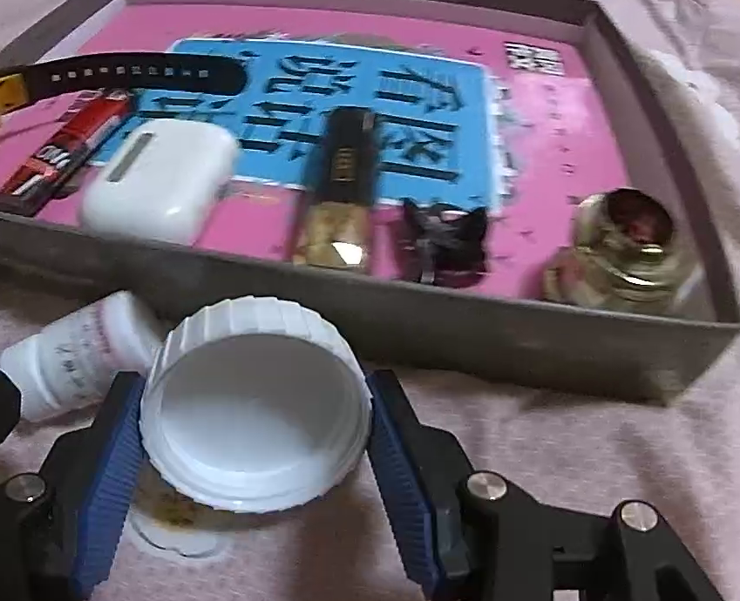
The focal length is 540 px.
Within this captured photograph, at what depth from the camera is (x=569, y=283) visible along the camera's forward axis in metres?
0.150

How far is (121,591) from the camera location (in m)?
0.113

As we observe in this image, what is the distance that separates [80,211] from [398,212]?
0.106 metres

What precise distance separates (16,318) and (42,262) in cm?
2.8

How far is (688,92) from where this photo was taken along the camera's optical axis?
0.240 metres

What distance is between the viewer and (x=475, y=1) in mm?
271

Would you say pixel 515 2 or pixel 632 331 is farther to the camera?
pixel 515 2

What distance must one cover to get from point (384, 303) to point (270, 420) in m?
0.040

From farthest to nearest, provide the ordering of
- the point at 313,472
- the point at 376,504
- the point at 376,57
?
1. the point at 376,57
2. the point at 376,504
3. the point at 313,472

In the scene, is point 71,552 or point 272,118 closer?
point 71,552

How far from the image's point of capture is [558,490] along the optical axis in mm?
134

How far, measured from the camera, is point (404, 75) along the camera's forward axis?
0.787 feet

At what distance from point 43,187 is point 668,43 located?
404mm

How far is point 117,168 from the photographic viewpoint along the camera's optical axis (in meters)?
0.157

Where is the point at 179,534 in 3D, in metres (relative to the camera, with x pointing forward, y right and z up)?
(0.127, -0.047, -0.064)

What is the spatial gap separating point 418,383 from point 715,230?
0.354 feet

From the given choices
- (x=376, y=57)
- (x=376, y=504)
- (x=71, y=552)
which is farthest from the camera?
(x=376, y=57)

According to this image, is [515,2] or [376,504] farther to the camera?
[515,2]

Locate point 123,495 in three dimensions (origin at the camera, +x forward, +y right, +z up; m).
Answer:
(0.089, -0.045, -0.038)

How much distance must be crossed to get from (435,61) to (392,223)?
12.2 centimetres

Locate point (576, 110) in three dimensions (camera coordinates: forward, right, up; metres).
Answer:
(0.232, 0.102, 0.086)

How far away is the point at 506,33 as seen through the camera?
27.7 cm

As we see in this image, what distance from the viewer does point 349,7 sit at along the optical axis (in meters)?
0.281
